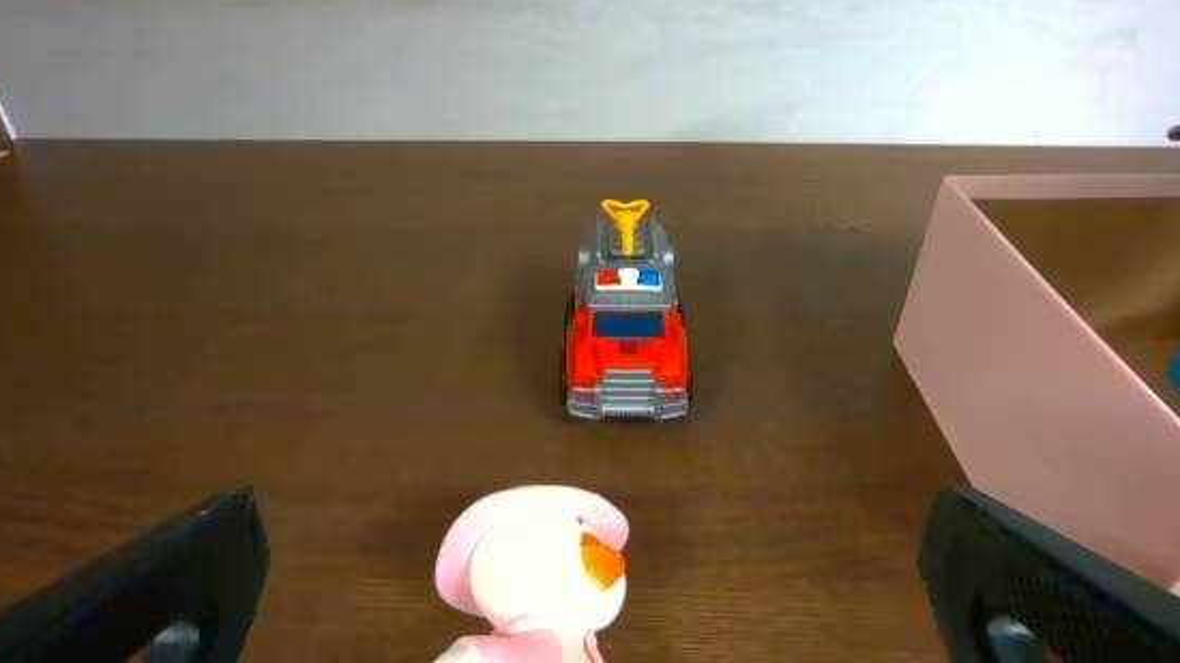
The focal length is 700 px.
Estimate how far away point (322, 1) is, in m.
0.571
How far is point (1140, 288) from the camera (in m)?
0.350
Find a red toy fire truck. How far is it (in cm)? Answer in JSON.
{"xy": [627, 361], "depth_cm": 32.4}
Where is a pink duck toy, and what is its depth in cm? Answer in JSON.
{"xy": [533, 563], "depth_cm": 22.9}
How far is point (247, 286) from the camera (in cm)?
44.2
